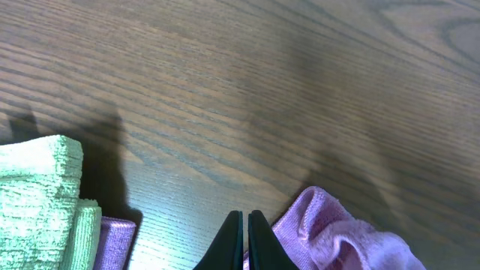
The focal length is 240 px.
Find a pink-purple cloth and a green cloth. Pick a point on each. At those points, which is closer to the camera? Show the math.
Pink-purple cloth: pixel (117, 229), depth ≈ 20.8 cm
Green cloth: pixel (80, 251), depth ≈ 18.0 cm
Compare the depths: 18.0 < 20.8
Answer: green cloth
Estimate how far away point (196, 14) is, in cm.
26.6
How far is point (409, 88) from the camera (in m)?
0.278
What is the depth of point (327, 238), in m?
0.189
